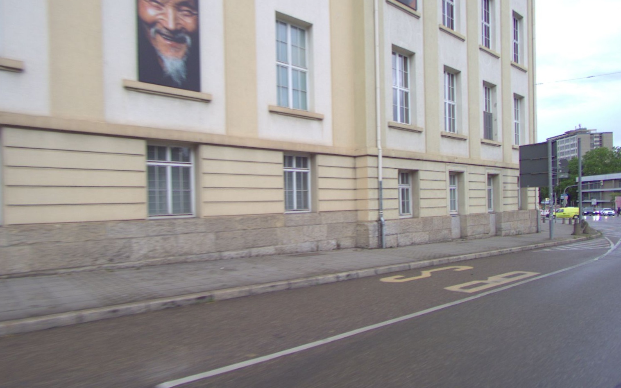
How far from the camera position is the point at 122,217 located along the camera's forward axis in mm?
9459

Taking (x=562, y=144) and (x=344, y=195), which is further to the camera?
(x=562, y=144)

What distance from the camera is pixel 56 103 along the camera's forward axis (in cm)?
857

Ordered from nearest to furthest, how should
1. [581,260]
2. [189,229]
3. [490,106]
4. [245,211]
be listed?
[189,229] → [245,211] → [581,260] → [490,106]

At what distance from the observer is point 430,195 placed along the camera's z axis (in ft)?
58.8

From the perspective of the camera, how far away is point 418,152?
56.3 feet

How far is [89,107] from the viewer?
29.7 ft

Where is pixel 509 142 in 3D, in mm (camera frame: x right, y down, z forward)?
(11132, -2790, 23890)

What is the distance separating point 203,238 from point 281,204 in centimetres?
297

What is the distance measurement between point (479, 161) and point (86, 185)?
18119mm

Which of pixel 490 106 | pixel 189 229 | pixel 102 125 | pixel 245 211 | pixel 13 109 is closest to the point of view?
pixel 13 109

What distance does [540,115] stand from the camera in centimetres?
2724

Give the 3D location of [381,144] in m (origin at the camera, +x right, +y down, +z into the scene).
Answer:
(2.63, -1.76, 15.43)

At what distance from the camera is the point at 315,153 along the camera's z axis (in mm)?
14217

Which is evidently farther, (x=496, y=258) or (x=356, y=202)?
(x=356, y=202)

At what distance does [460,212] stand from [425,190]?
147 inches

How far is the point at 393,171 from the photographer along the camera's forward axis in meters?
16.1

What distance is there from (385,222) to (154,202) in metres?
8.48

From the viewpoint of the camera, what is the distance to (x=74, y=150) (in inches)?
346

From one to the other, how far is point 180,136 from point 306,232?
5190mm

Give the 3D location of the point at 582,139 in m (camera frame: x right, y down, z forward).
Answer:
(25.21, -4.81, 40.15)

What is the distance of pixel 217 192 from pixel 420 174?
374 inches
